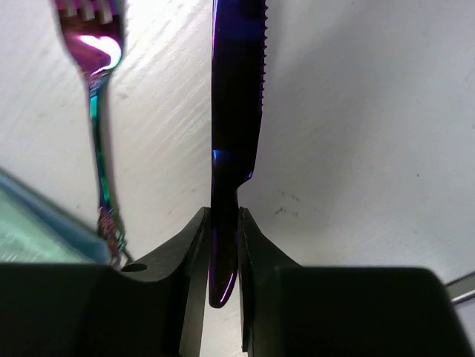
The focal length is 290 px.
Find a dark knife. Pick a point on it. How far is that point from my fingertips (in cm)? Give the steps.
Where the fingertips would meet: at (225, 215), depth ≈ 14.9 cm
Dark knife: at (238, 18), depth ≈ 10.3 cm
Forward = object depth - fingertip depth = 10.3 - 14.9 = -4.6 cm
Right of the fingertips ≈ 0.7 cm
Down from the fingertips ≈ -7.5 cm
Distance = √(forward² + right² + down²) = √((-4.6)² + 0.7² + (-7.5)²) = 8.8 cm
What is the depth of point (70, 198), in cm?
16.4
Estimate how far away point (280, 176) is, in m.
0.156
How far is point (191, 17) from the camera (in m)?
0.116
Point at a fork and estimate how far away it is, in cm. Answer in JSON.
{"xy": [91, 27], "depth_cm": 11.7}
